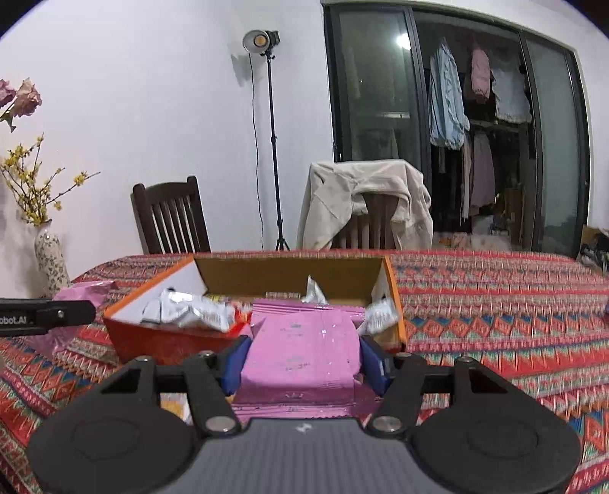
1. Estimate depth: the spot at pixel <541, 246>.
approximately 1.84 metres
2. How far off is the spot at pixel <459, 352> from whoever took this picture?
approximately 0.28 metres
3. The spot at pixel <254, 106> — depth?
approximately 1.59 metres
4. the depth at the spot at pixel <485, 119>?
approximately 2.29 metres
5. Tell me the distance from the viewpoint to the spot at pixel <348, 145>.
approximately 1.82 metres
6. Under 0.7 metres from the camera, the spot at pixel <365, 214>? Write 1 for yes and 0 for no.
0
